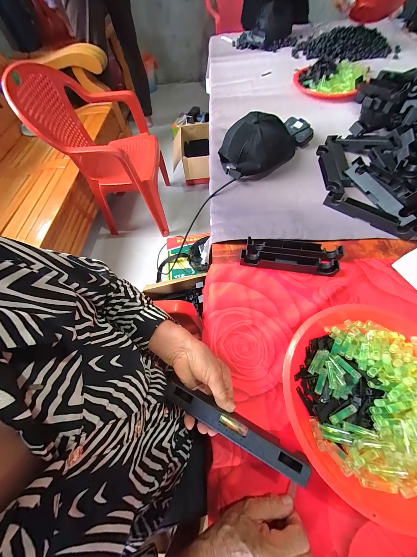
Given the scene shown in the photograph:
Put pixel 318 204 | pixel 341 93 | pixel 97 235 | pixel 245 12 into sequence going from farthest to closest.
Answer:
pixel 245 12
pixel 97 235
pixel 341 93
pixel 318 204

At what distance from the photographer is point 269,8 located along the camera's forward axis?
39.57 inches

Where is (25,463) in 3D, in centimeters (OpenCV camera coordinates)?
(-11.8, 11.9, 13.4)

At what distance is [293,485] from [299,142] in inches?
31.53

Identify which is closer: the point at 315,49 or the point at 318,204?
the point at 318,204

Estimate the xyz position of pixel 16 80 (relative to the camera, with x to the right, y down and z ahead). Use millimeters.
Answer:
(-727, -749, 788)

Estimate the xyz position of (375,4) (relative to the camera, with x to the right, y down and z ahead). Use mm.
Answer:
(585, -958, 740)

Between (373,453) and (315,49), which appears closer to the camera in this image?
(373,453)

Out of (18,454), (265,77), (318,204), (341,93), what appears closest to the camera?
(18,454)

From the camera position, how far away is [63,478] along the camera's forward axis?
0.512ft

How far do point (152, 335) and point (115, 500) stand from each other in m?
0.172

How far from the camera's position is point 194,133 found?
1511 millimetres

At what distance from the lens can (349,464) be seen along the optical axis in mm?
271

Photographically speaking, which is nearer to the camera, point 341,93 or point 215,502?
point 215,502

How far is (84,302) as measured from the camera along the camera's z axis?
0.815 ft

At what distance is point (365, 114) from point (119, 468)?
3.491 ft

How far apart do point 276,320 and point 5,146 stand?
1815mm

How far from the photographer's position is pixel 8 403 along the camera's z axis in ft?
0.420

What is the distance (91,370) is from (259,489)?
29.8cm

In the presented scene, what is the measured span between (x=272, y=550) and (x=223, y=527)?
0.061m

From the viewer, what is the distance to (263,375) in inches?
14.25

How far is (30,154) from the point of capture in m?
1.214

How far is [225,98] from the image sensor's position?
85.3 cm
